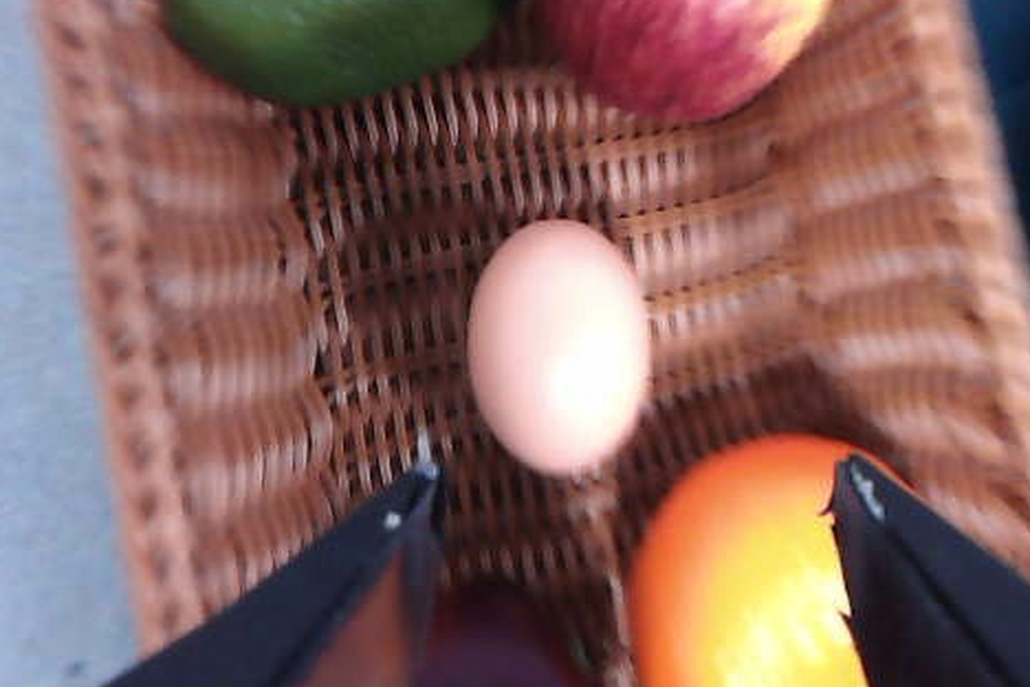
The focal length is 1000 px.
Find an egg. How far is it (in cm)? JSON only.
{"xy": [560, 326], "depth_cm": 22.7}
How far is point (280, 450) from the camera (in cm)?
23.2
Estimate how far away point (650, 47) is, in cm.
21.8
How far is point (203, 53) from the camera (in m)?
0.23
